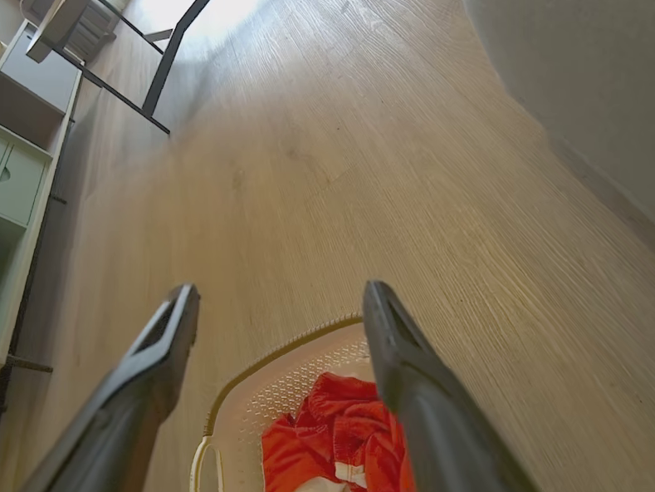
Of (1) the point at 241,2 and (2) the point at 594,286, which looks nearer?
(2) the point at 594,286

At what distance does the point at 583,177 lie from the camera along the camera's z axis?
1.717ft

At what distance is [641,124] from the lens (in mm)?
266

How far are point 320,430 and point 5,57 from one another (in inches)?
85.31

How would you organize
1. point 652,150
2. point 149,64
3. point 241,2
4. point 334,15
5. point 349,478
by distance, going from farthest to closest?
point 149,64, point 241,2, point 334,15, point 349,478, point 652,150

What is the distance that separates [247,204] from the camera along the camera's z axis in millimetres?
922

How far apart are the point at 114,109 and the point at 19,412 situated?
1.422 m

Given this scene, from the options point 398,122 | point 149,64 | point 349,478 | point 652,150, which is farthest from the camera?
point 149,64

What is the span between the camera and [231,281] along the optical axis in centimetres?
84.6

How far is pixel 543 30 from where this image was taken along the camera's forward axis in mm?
296

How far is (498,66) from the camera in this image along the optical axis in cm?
41.4

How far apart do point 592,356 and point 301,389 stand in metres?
0.305

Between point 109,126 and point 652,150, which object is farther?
point 109,126

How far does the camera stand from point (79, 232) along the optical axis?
1.553m

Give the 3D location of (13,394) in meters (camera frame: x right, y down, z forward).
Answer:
(-1.108, 0.531, 1.335)

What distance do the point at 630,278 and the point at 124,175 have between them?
1529 mm

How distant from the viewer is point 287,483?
0.484 metres

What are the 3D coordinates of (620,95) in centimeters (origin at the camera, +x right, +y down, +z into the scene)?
(18.0, -9.3, 26.7)

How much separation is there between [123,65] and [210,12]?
2.942 feet

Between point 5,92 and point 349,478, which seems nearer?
point 349,478

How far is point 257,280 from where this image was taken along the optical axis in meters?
0.797

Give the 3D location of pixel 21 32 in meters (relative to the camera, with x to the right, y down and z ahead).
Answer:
(-1.570, -1.099, 1.854)

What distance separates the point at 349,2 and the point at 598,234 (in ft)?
2.683
